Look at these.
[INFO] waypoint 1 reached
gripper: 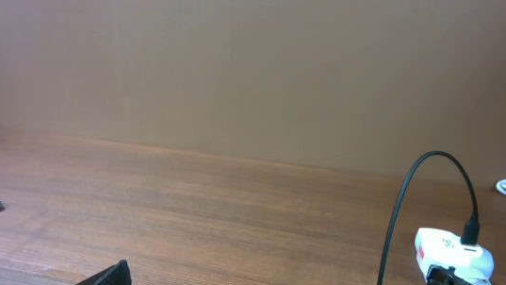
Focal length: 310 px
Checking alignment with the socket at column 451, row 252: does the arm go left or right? Right
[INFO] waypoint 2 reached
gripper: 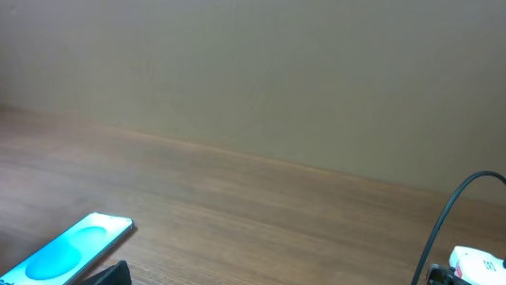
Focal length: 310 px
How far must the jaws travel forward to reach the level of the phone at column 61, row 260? 0.185m
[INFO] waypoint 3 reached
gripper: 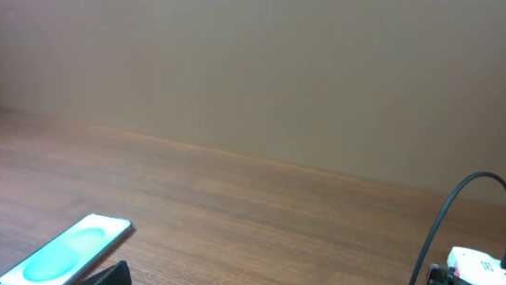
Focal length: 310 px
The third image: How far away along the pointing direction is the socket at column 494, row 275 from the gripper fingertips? 0.163m
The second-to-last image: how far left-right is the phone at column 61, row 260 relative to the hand 0.238m to the left
